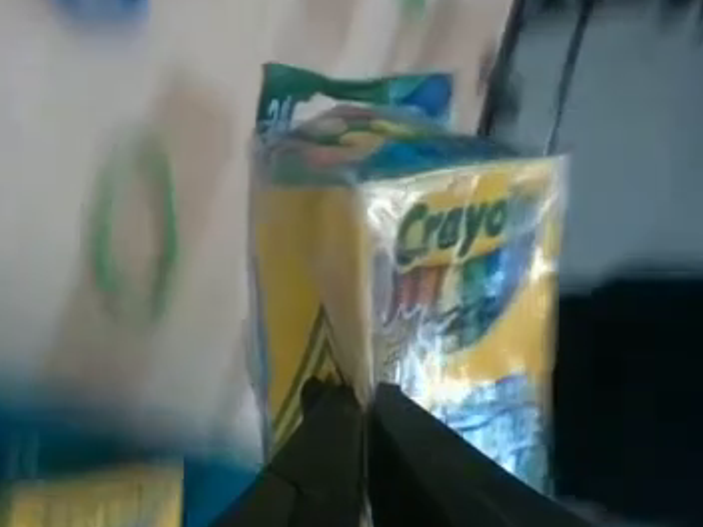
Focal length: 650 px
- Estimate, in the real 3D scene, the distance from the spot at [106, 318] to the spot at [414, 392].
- A straight line from the spot at [106, 318] to the spot at [414, 392] would be 7.7 inches long.
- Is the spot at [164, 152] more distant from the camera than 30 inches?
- No
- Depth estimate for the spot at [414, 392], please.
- The camera is separated from the spot at [414, 392] by 4.5 inches.
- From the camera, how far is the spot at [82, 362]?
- The range from the camera to the spot at [82, 362] is 10.4 inches.
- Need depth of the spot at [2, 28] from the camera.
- Relative to the camera, the spot at [2, 28] sits at a depth of 9.5 inches.
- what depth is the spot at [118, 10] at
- From the look of it, the spot at [118, 10] is 10.9 inches from the camera.
